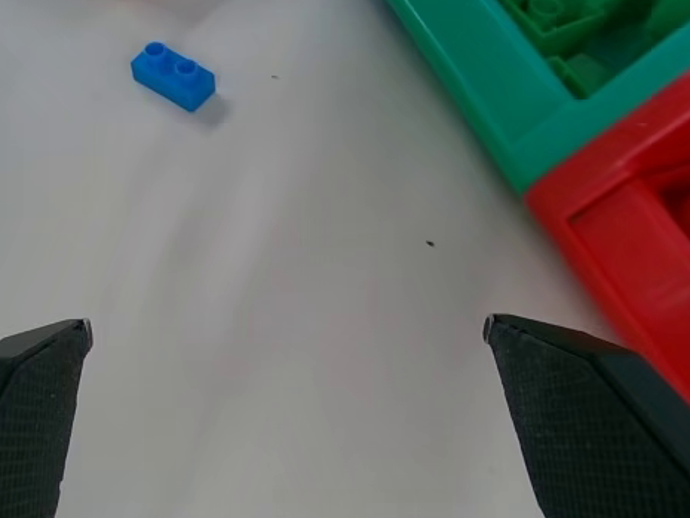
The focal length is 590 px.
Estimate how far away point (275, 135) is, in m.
0.236
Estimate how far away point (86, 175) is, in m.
0.223
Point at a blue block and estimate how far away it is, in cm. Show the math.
Location: (175, 74)
Edge pixels: (138, 55), (210, 97)
Size in pixels = √((210 − 138)² + (97 − 55)²) = 83 px
Physical size ≈ 3.3 cm
Depth = focal length × physical size ÷ size in pixels = 590 × 3.3 ÷ 83 = 23.5 cm
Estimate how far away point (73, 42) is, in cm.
25.0
